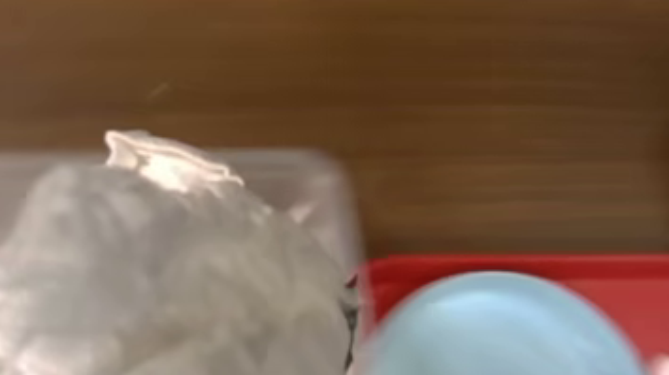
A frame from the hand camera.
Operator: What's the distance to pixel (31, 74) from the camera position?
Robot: ~36.5 cm
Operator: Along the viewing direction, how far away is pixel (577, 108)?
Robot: ~44.5 cm
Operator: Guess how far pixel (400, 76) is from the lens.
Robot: ~42.2 cm
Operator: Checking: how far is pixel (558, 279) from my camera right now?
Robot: ~39.4 cm
